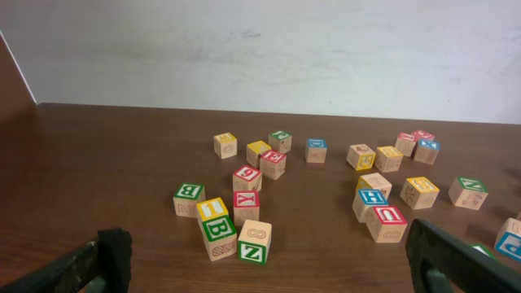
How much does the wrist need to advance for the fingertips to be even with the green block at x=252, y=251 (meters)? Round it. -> 0.12 m
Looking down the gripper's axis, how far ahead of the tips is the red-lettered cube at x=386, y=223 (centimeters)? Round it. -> 16 cm
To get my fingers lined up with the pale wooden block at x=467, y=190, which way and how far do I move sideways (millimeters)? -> Right by 278 mm
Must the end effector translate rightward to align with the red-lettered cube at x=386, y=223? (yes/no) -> Yes
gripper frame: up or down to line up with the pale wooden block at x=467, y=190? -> Down
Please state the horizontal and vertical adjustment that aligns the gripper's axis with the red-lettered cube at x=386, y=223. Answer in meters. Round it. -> Right by 0.14 m; down by 0.13 m
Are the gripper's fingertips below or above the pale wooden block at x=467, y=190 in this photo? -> Below
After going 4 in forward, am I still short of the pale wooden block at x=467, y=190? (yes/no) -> Yes
